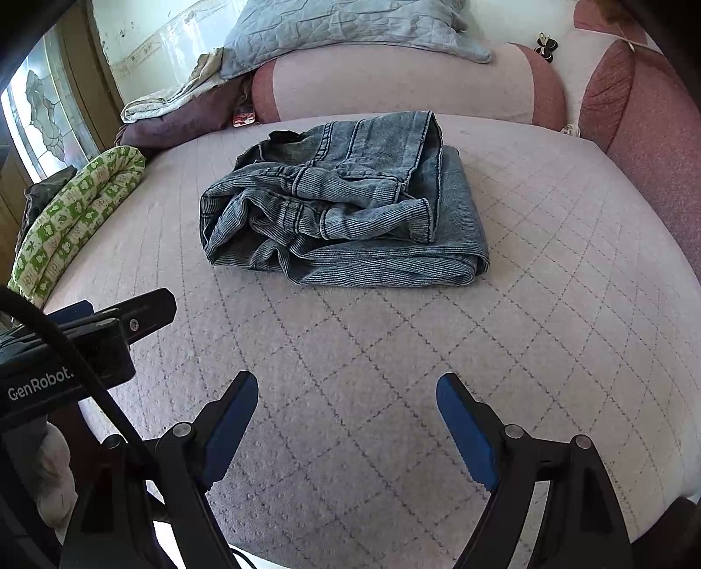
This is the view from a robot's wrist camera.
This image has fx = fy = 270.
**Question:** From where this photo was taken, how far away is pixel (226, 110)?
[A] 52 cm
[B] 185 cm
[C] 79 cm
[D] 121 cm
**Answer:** [A]

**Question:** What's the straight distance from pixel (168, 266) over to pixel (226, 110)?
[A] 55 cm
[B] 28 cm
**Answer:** [A]

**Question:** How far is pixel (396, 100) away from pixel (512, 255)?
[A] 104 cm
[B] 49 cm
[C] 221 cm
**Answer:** [B]

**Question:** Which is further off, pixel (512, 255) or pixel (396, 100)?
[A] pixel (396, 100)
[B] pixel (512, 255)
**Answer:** [A]

